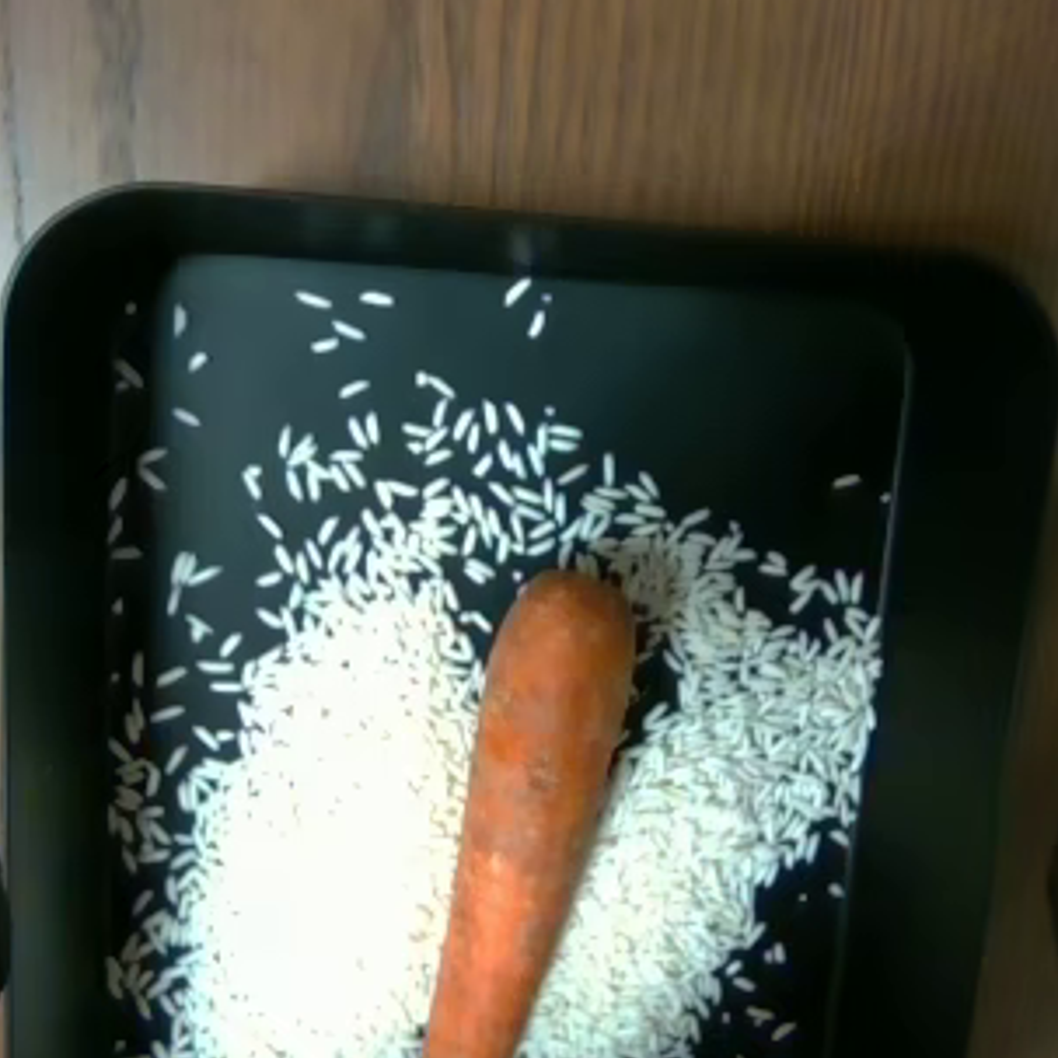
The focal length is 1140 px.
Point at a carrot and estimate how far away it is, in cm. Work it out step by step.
Pixel: (563, 654)
Endpoints: (464, 828), (588, 849)
Span in pixels = √((588 − 464)² + (849 − 828)²) = 126 px
True span ≈ 2.5 cm
Depth = focal length × true span / span in pixels = 1140 × 2.5 / 126 = 22.6 cm
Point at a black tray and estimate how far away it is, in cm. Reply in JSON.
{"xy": [975, 347], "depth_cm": 22.6}
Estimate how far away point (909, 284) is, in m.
0.23
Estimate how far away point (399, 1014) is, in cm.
25.2
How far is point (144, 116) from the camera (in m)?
0.22
